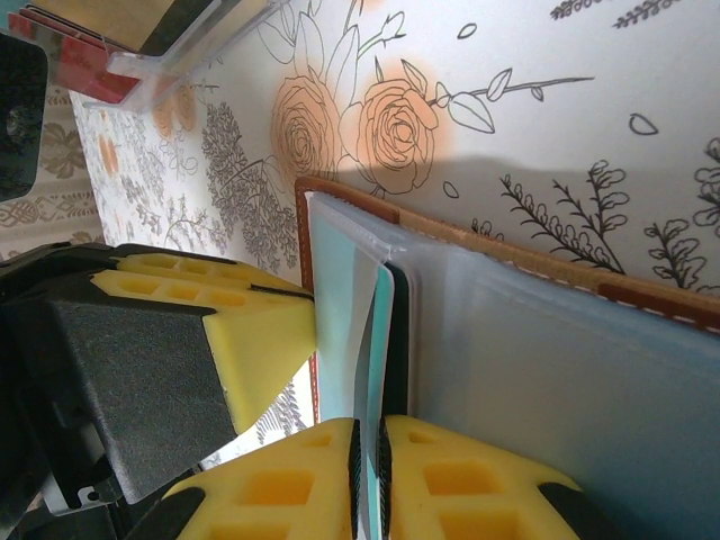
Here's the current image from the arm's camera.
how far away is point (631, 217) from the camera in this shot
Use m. I'd say 0.066 m.
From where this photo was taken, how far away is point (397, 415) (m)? The camera is 0.089 m from point (397, 415).
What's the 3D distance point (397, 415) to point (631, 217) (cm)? I get 5.5 cm.
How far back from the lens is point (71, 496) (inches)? About 4.7 in from the camera.
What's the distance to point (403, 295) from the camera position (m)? That's 0.088 m.
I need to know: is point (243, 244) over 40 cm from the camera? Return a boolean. False
